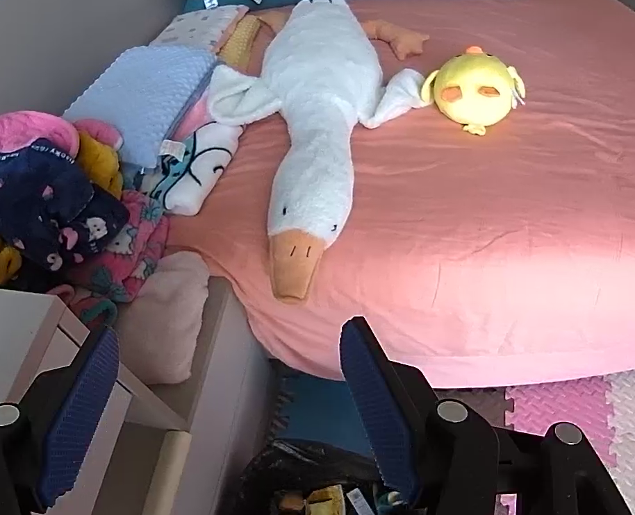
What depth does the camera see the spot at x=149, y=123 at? 29.7 in.
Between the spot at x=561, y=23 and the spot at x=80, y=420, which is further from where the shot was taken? The spot at x=561, y=23.
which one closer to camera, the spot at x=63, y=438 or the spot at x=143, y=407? The spot at x=63, y=438.
